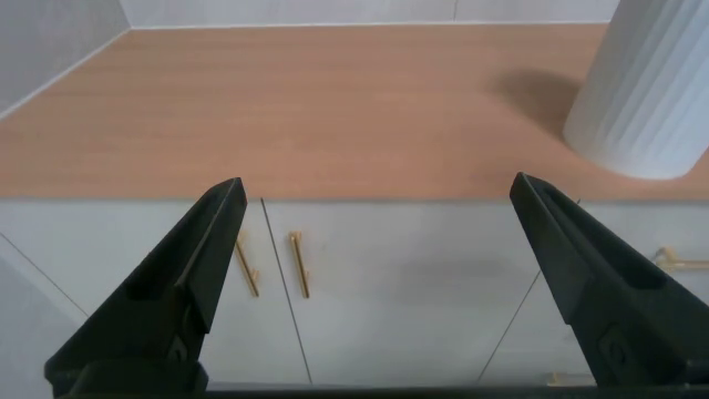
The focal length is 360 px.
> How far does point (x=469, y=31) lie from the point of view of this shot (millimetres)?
838 mm.
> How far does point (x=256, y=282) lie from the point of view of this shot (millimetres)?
590 mm.
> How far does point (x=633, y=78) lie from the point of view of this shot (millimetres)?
382 mm.
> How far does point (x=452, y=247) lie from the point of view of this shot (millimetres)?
516 mm.
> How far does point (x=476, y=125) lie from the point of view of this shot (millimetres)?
527 mm.
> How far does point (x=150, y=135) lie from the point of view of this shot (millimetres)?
509 mm.
